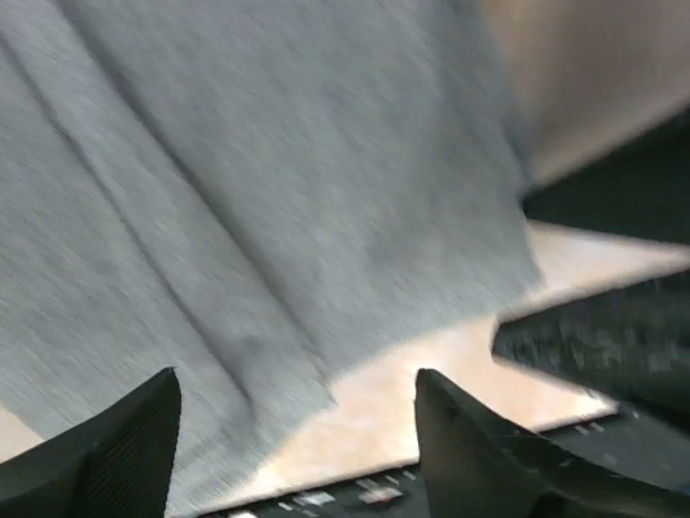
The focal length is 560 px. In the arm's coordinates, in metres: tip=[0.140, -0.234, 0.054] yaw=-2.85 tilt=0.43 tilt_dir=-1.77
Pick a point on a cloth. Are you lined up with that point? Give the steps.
Cloth: pixel (133, 188)
Spot straight below the gripper: (270, 308)
Gap right in the image ≈ -0.039 m
Gap up in the image ≈ 0.044 m
Image right, in the arm's axes = (cos(yaw), sin(yaw)) = (cos(-2.85), sin(-2.85)) = (-0.958, -0.287)
Image up, in the arm's axes = (-sin(yaw), cos(yaw)) = (0.287, -0.958)
Move = gap right × image right + gap up × image up = -0.039 × (-0.958, -0.287) + 0.044 × (0.287, -0.958) = (0.050, -0.031) m
Goal = tip + move = (0.140, -0.234) + (0.050, -0.031) = (0.190, -0.265) m
Length of the move = √(0.050² + (-0.031)²) = 0.059 m
Lined up (within 0.02 m)? 0.059 ≥ 0.02, so no
